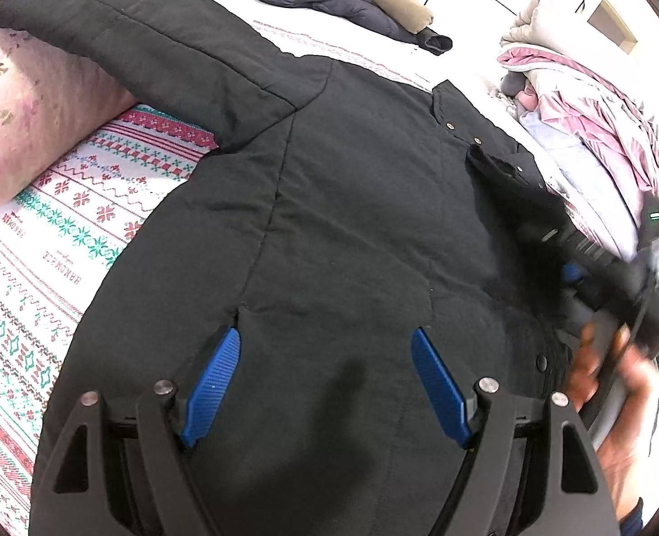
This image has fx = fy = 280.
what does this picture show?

a dark jacket is spread out on a patterned bed cover, with gripper jaws in front and a hand holding a black device on the right.

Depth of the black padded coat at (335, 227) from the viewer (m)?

0.168 m

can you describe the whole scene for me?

a dark jacket lies open-armed on a white cover with red and green festive patterns. two black grippers with blue pads reach in from the bottom, and a person's hand holds a dark device at the right. there's a pinkish pillow on the left and a pile of pink and pale fabric at the upper right.

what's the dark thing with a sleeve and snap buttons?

it's a black or dark grey jacket laid out flat.

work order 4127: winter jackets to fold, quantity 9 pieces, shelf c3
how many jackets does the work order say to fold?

it says 9 pieces.

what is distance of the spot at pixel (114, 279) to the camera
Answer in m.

0.116 m

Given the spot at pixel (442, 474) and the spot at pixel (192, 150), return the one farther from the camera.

the spot at pixel (192, 150)

